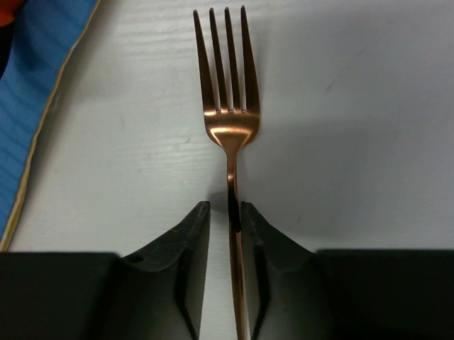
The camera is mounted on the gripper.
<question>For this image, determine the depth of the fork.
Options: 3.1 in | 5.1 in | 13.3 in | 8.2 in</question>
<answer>5.1 in</answer>
